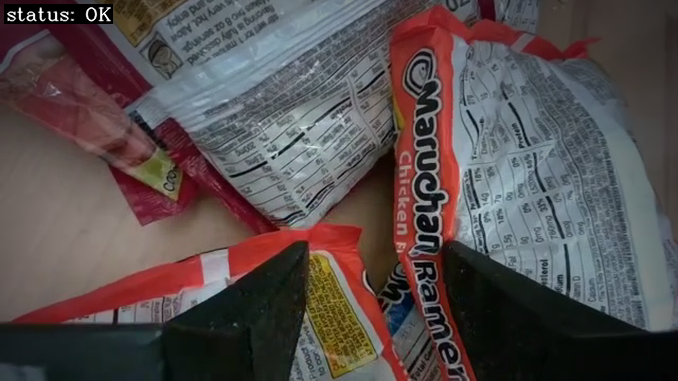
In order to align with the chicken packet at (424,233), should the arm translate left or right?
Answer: Right, no doubt.
